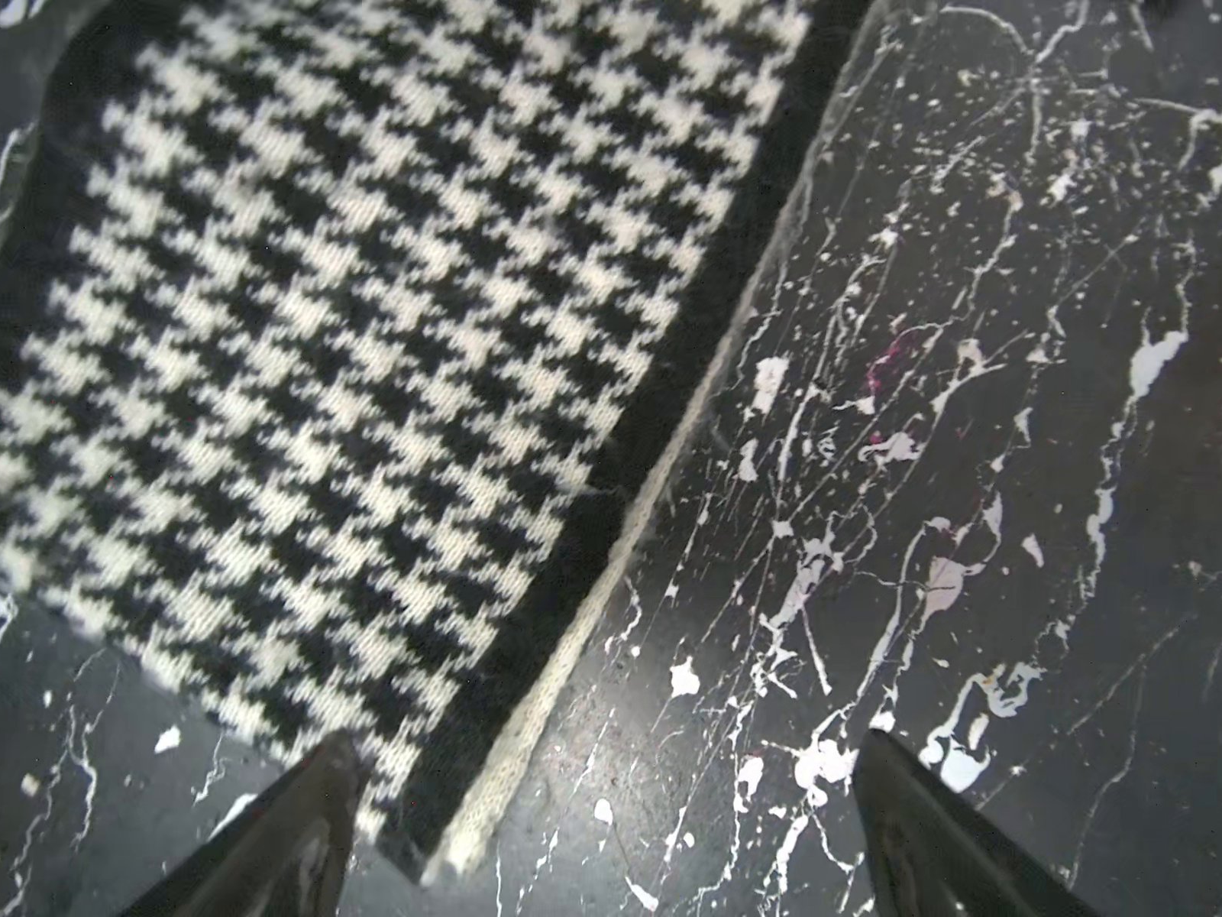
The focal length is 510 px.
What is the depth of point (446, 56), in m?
0.172
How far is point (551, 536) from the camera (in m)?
0.174
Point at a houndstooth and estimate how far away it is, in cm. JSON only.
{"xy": [375, 334], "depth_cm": 17.0}
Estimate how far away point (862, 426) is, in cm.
18.6
